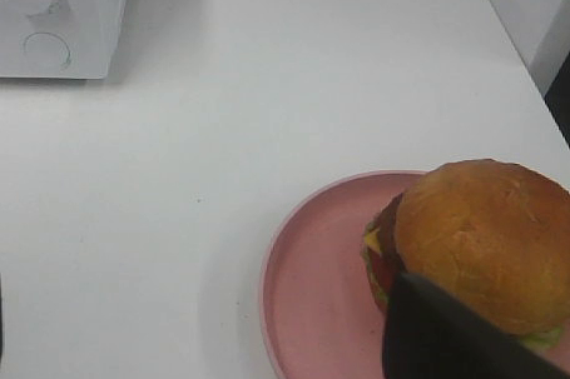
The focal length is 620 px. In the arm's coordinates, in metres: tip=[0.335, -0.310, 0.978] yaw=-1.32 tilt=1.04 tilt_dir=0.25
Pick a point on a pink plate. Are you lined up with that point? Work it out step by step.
Pink plate: at (325, 315)
Going straight down, the gripper lands: below the picture
Error right in the picture ≈ 0.080 m
Error up in the picture ≈ 0.102 m
Picture right, in the arm's axes = (cos(yaw), sin(yaw)) = (cos(-1.32), sin(-1.32)) = (0.248, -0.969)
Picture up, in the arm's axes = (-sin(yaw), cos(yaw)) = (0.969, 0.248)
Move = error right × picture right + error up × picture up = 0.080 × (0.248, -0.969) + 0.102 × (0.969, 0.248) = (0.119, -0.052) m
New position = tip + move = (0.335, -0.310) + (0.119, -0.052) = (0.454, -0.362) m
Distance to move = √(0.119² + (-0.052)²) = 0.130 m
Lined up (within 0.02 m)? 0.130 ≥ 0.02, so no
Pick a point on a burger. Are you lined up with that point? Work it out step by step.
Burger: at (494, 249)
Going straight down, the gripper lands: below the picture
Error right in the picture ≈ 0.145 m
Error up in the picture ≈ 0.100 m
Picture right, in the arm's axes = (cos(yaw), sin(yaw)) = (cos(-1.32), sin(-1.32)) = (0.248, -0.969)
Picture up, in the arm's axes = (-sin(yaw), cos(yaw)) = (0.969, 0.248)
Move = error right × picture right + error up × picture up = 0.145 × (0.248, -0.969) + 0.100 × (0.969, 0.248) = (0.133, -0.116) m
New position = tip + move = (0.335, -0.310) + (0.133, -0.116) = (0.468, -0.426) m
Distance to move = √(0.133² + (-0.116)²) = 0.176 m
Lined up (within 0.02 m)? 0.176 ≥ 0.02, so no
